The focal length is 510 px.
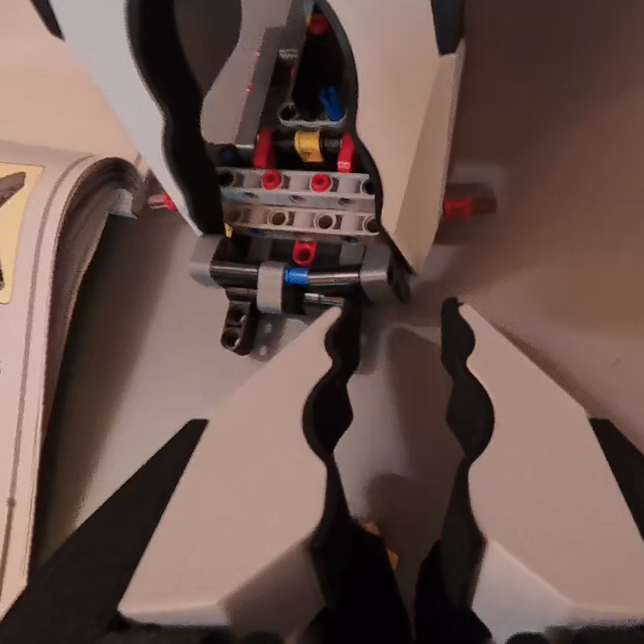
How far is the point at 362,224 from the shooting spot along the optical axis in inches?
6.19

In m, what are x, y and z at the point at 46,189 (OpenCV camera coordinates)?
(-0.083, -0.040, 0.182)

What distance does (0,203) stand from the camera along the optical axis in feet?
0.615

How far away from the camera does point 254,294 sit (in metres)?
0.163

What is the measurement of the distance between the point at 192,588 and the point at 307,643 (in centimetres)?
8.8

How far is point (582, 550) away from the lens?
6.4 cm

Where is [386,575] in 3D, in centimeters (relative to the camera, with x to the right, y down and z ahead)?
(2.0, 7.4, 14.1)

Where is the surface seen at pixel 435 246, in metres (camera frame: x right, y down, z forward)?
(0.041, -0.024, 0.172)

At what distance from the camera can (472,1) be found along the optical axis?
0.654 ft

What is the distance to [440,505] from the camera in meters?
0.145

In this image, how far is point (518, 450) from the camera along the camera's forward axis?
3.24 inches

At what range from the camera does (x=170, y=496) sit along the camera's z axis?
8.2 centimetres

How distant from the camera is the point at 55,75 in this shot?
0.236m
